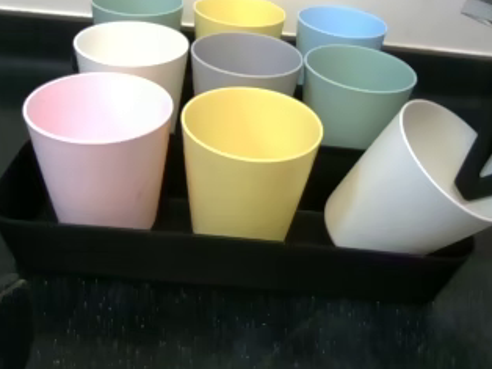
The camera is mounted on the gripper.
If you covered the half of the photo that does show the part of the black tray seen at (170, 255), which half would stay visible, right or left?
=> right
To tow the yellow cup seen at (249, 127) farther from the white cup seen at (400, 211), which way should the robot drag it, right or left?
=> left
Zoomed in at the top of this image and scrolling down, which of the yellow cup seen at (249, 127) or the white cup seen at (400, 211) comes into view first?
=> the yellow cup
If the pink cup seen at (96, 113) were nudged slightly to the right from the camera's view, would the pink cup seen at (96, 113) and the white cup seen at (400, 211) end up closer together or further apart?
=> closer together
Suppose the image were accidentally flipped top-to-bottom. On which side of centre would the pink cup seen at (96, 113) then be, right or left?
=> left
